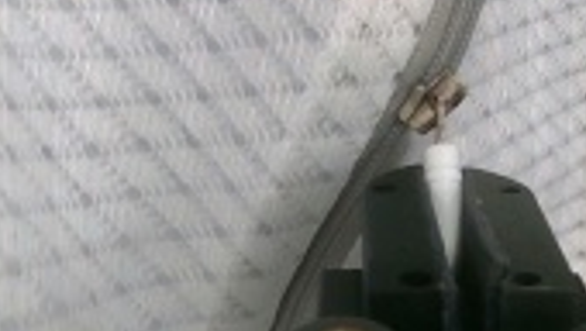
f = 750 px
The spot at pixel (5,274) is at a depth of 13 centimeters.
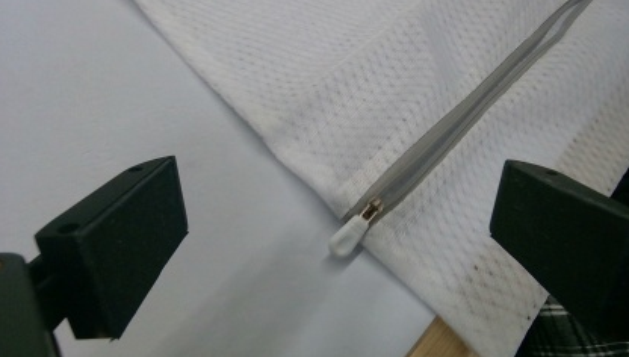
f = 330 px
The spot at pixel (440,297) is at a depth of 14 centimeters.
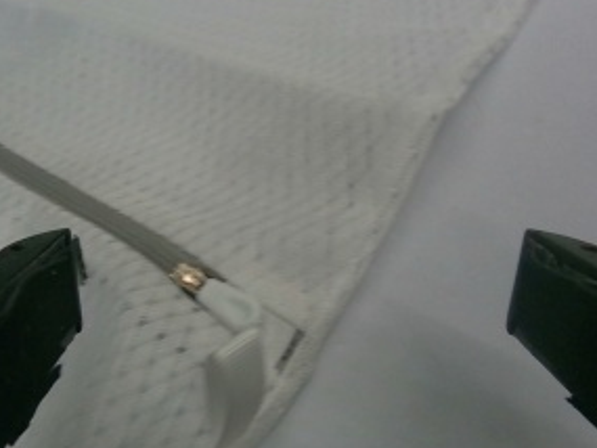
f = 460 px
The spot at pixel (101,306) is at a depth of 12 centimeters.
